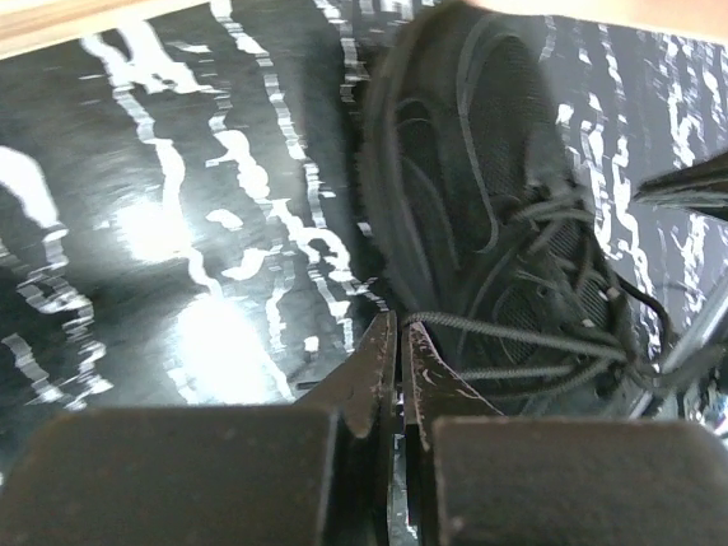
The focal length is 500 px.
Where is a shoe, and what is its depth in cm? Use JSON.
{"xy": [481, 225], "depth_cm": 20.3}
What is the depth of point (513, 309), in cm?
21.2
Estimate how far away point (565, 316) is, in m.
0.211
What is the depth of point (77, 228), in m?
0.161
